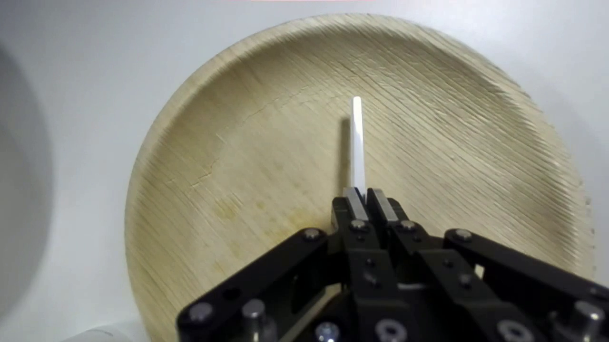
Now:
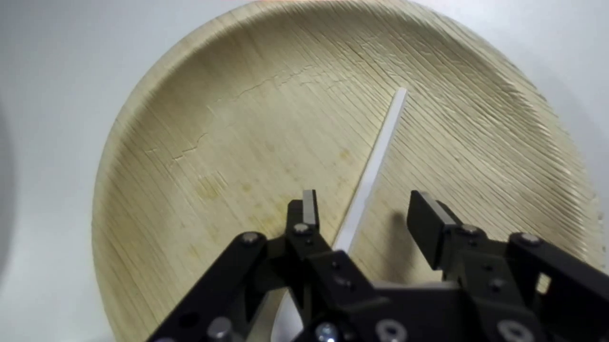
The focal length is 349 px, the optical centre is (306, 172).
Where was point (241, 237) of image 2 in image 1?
on the gripper
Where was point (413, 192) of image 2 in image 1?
moved
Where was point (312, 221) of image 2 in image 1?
on the gripper
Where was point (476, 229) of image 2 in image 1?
on the gripper
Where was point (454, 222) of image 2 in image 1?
on the gripper
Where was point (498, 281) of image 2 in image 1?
on the gripper
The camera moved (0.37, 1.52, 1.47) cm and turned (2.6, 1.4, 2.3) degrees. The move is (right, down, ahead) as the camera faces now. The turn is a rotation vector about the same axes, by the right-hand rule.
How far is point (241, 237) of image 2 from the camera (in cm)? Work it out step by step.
Match in image 1: it moves with the camera, so can't triangulate
Depth by eye ≈ 11.6 cm
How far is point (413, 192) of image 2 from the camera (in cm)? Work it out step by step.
Match in image 1: it moved, so can't triangulate
Depth by eye ≈ 16.8 cm
